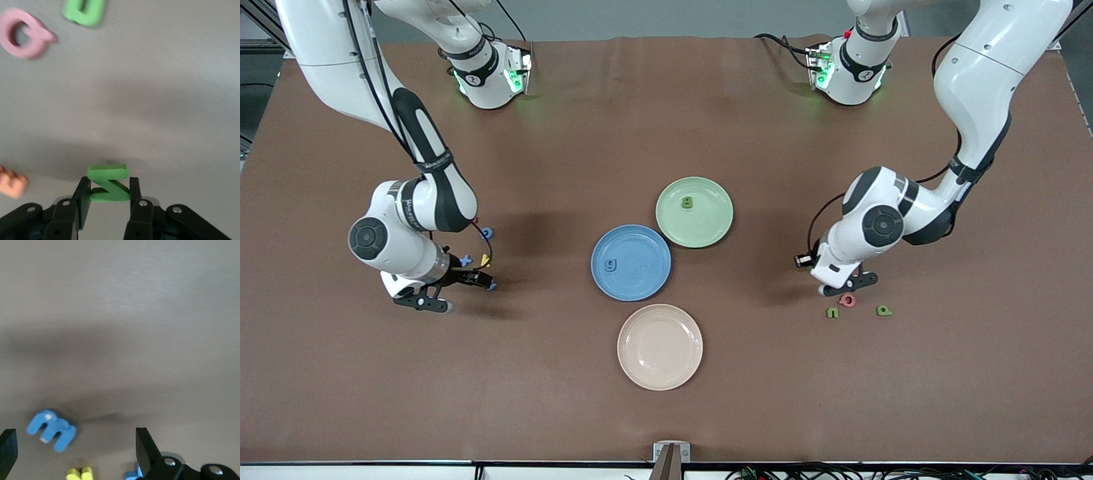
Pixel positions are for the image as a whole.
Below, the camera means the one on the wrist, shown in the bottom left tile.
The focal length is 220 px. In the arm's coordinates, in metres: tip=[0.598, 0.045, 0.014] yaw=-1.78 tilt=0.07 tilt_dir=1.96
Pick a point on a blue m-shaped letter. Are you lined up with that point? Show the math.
Blue m-shaped letter: at (50, 429)
Where the gripper would land: (78, 420)
Offset right in the picture ≈ -0.023 m
Offset up in the picture ≈ -0.004 m
Picture right, in the arm's axes = (cos(yaw), sin(yaw)) = (cos(-1.78), sin(-1.78)) = (-0.208, -0.978)
Picture up, in the arm's axes = (-sin(yaw), cos(yaw)) = (0.978, -0.208)
Move = offset right · picture right + offset up · picture up = -0.023 · (-0.208, -0.978) + (-0.004) · (0.978, -0.208) = (0.001, 0.023) m
Goal = tip + move = (0.598, 0.045) + (0.001, 0.023) = (0.599, 0.068) m
Distance to move = √(0.001² + 0.023²) = 0.023 m
Lined up (within 0.02 m)? 0.023 ≥ 0.02, so no
